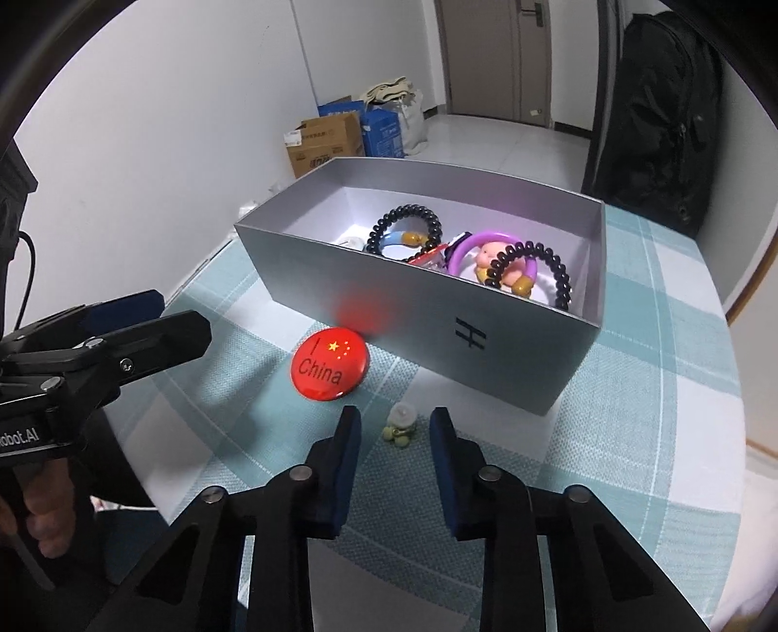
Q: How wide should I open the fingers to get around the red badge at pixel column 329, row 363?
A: about 4 centimeters
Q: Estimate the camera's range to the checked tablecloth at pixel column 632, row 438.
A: about 10 centimeters
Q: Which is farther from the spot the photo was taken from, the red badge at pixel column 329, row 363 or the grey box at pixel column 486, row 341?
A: the red badge
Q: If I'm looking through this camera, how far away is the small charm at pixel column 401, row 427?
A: about 12 centimeters
